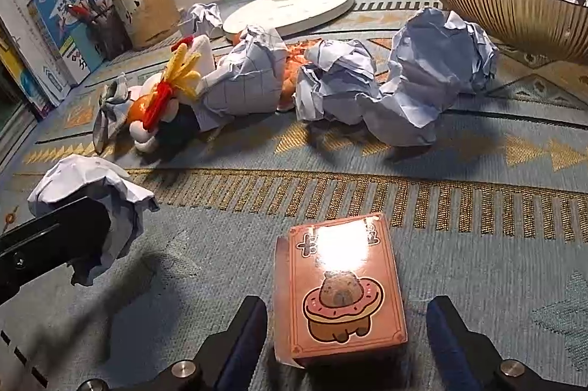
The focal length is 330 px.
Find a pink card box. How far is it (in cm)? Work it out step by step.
Pixel: (343, 294)
Endpoints: (274, 298), (397, 279)
Span in the image = √((397 - 274)² + (298 - 279)²) = 124 px
Physical span ≈ 4.4 cm
Depth = focal length · physical span / span in the image = 330 · 4.4 / 124 = 11.7 cm
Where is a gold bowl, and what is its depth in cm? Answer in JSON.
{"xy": [529, 2], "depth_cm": 14.8}
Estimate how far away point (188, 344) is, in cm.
13.3
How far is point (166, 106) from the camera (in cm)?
17.8
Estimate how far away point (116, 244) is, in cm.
11.0
